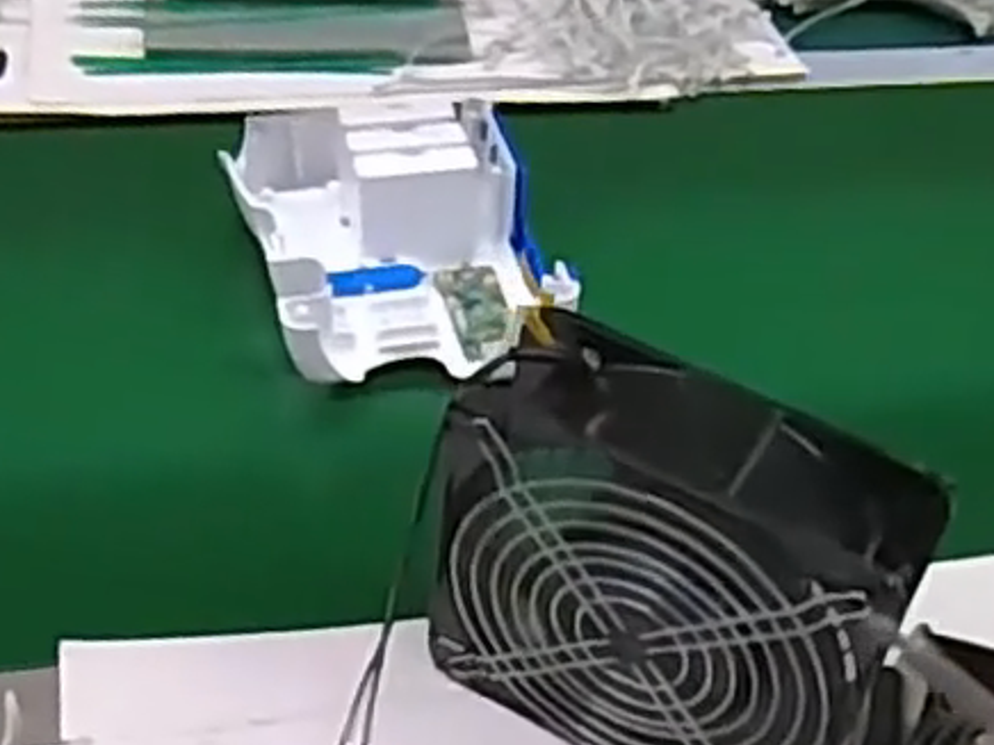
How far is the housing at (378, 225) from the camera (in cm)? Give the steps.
Endpoints: (219, 155), (575, 306)
Actual size: about 19.2 cm
Apparent size = sqrt((575 - 219)^2 + (306 - 155)^2) = 387 px
Focal length: about 1440 px
Depth = focal length * actual size / apparent size = 1440 * 19.2 / 387 = 71.4 cm
